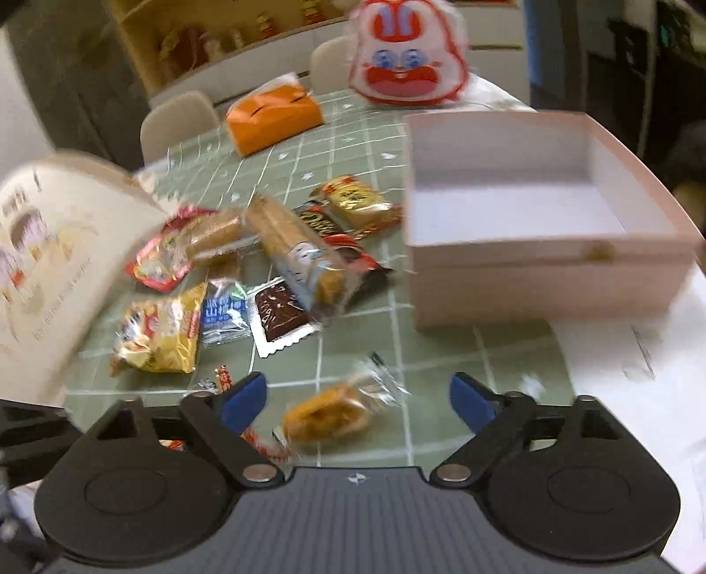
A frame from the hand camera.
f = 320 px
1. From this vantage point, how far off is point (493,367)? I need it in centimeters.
About 17.6 cm.
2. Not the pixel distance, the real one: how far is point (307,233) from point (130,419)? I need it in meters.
About 0.182 m.
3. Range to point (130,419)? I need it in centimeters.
About 7.4 cm.
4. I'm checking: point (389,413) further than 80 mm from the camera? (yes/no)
Yes.
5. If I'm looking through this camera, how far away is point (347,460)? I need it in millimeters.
About 161 mm.
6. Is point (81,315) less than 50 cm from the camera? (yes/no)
Yes.
